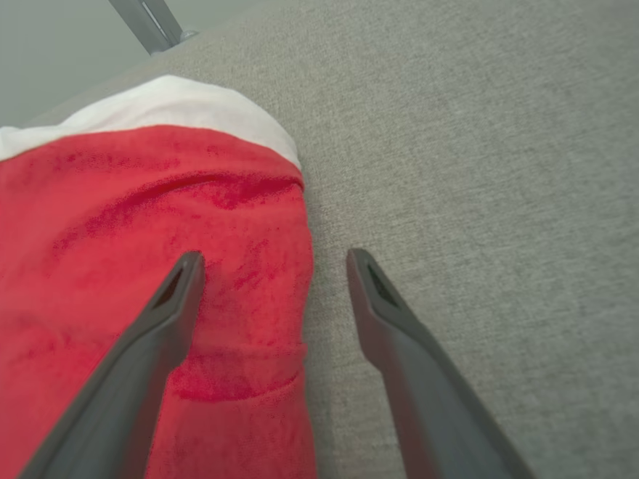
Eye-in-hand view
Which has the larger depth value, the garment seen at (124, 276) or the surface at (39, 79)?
the surface at (39, 79)
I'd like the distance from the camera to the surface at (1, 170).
~13.1cm
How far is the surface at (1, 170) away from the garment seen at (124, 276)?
~8.6cm
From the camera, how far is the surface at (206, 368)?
~10.1cm
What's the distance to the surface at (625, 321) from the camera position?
~11.1cm
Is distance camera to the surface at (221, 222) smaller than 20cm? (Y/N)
Y
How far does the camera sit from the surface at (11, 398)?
~10.2cm
